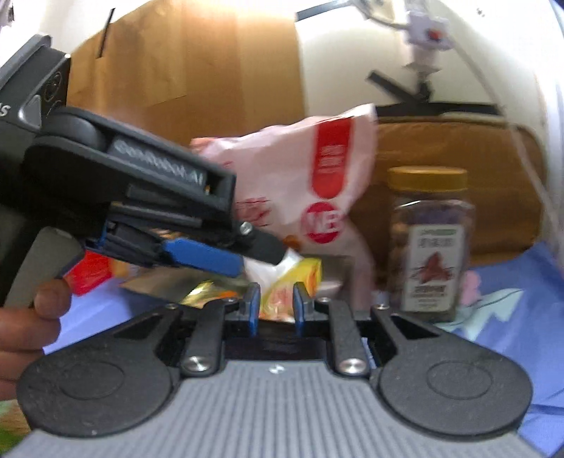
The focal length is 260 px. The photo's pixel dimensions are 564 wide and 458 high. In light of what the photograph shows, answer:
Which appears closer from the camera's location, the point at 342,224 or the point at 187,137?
the point at 342,224

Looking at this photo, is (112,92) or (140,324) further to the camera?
(112,92)

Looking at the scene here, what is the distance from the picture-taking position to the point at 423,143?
0.279 metres

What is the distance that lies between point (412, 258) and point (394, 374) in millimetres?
212

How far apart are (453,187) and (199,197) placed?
0.761ft

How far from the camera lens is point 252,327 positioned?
9.1 cm

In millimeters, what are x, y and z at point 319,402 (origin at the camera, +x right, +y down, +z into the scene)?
(9, 37, 46)

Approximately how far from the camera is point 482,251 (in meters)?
0.290

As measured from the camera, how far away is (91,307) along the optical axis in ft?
1.053

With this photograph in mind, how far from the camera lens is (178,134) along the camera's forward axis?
374mm

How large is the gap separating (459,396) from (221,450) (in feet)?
0.164

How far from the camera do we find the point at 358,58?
291mm

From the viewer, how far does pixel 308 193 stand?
0.904 ft

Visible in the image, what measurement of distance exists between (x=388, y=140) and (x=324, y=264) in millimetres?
178

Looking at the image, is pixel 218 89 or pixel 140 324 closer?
pixel 140 324

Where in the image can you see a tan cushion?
(505,188)

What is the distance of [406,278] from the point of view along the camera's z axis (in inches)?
9.50

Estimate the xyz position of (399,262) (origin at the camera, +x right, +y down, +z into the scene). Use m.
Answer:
(0.125, 0.036, 0.246)
